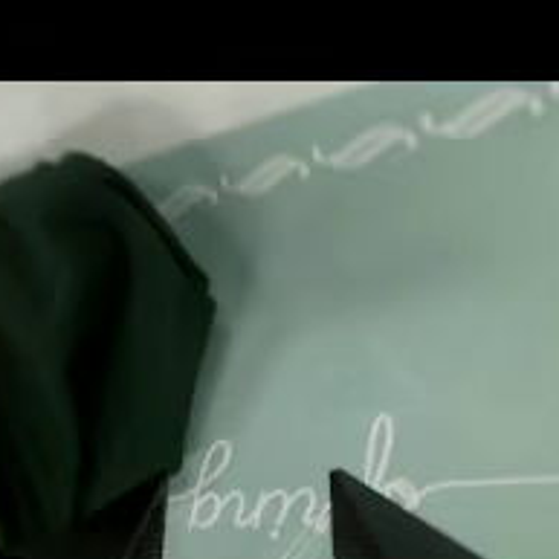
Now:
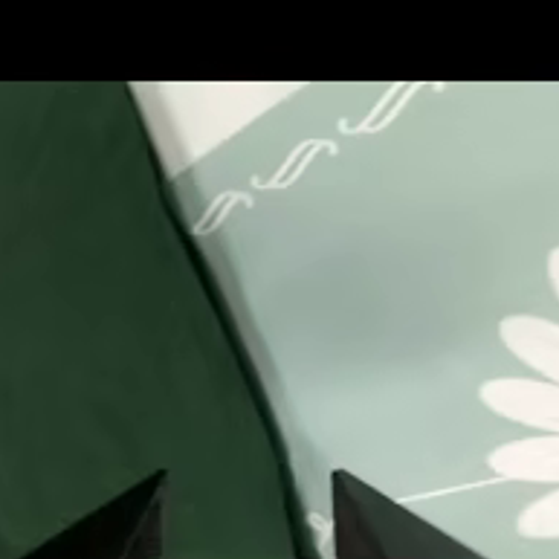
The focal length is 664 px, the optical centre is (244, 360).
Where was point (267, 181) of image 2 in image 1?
[442, 118]
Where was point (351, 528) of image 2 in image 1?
on the gripper
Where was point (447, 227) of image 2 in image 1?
out of view
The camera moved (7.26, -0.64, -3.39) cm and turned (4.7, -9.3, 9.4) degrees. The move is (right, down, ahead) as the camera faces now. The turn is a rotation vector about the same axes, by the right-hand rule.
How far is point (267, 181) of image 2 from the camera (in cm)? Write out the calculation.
Match in image 1: (442, 118)
Lens distortion: small
With the camera's turn undone = (442, 118) rotated by (-4.7, 9.3, -9.4) degrees = (518, 127)
Shift in x = 518 − 267 = 251 px
Pixels from centre = 518 − 244 = 274 px
Depth = (focal length × move right − pixels from centre × move ahead) ÷ shift = (664 × 7.26 − 274 × (-3.39)) ÷ 251 = (4820.64 − (-928.86)) ÷ 251 = 5749.5 ÷ 251 = 22.9 cm
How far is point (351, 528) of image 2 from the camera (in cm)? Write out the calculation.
Match in image 1: it moves with the camera, so can't triangulate
Depth by eye ≈ 17.5 cm
